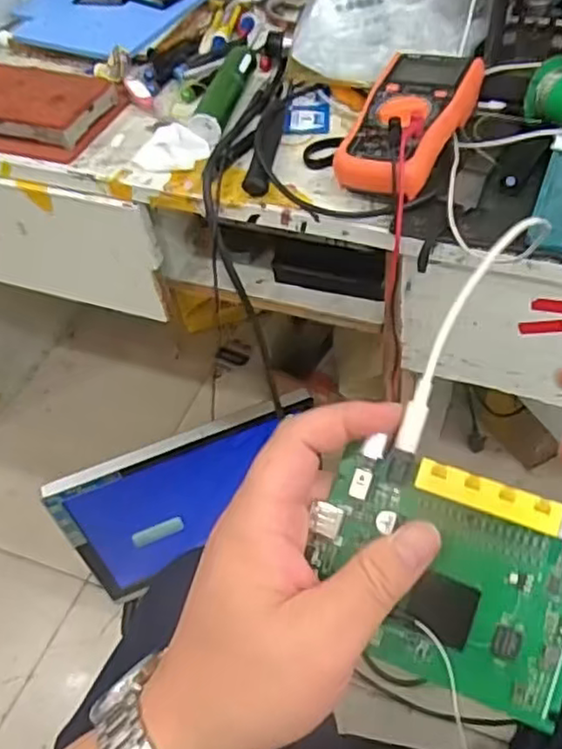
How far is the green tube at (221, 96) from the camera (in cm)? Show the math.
Opposite edges: (247, 46), (200, 136)
Real size ≈ 10.6 cm
Apparent size = √((247 - 200)² + (136 - 46)²) = 102 px
Focal length ≈ 670 px
Distance = focal length · real size / apparent size = 670 · 10.6 / 102 = 69.6 cm
